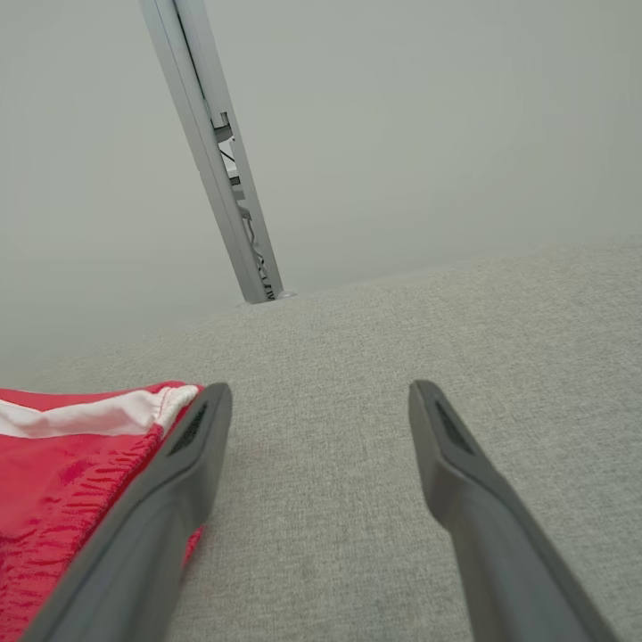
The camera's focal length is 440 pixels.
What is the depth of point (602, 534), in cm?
16.1
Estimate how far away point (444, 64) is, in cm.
54.0
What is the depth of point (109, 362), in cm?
35.4
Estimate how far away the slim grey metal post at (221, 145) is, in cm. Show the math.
Real size ≈ 6.8 cm
Endpoints: (191, 155), (240, 140)
Size in pixels = √((240 - 191)² + (155 - 140)²) = 51 px
Distance from the camera = focal length × real size / size in pixels = 440 × 6.8 / 51 = 58.7 cm
